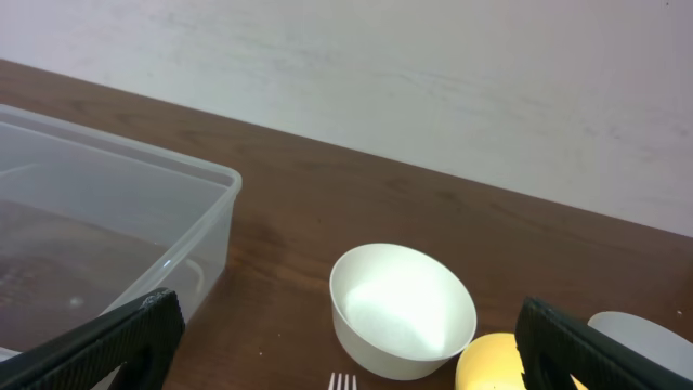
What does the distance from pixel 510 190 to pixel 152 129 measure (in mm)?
590

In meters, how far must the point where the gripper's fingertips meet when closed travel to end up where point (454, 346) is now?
0.212

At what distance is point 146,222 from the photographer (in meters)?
0.332

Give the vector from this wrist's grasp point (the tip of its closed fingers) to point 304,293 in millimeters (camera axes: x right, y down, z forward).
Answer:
(-35, 57, 230)

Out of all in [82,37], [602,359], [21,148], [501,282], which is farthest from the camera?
[82,37]

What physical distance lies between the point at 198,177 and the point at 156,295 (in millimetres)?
226

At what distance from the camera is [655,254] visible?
1.707 ft

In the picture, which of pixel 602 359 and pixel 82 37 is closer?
pixel 602 359

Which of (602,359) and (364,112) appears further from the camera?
(364,112)

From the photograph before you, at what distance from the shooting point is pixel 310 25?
520mm

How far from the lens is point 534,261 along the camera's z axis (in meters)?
0.441

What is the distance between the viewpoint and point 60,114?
1.702 ft

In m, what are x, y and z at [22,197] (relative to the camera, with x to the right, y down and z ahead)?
(-0.321, 0.004, 0.348)

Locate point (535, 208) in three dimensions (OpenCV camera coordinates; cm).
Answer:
(31.2, 2.5, 56.8)

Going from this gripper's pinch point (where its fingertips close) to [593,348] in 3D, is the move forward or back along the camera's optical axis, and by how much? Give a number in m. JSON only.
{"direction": "back", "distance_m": 0.027}

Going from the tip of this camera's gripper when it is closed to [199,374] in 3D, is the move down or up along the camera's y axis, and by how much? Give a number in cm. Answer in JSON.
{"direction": "down", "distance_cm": 9.1}

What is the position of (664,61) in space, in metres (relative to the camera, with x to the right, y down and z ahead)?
(0.436, -0.180, 0.474)

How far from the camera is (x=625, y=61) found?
1.574ft

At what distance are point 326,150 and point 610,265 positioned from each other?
44.4cm

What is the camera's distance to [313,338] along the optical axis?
286 mm

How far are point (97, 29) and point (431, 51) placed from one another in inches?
21.78

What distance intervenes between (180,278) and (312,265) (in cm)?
13.9

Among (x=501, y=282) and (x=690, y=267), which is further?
(x=690, y=267)

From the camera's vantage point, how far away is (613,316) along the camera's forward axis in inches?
12.12

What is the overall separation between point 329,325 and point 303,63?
1.330 feet

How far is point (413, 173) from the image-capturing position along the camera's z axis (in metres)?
0.588

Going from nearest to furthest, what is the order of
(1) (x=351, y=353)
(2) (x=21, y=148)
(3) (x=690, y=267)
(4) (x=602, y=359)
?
(4) (x=602, y=359) → (1) (x=351, y=353) → (2) (x=21, y=148) → (3) (x=690, y=267)
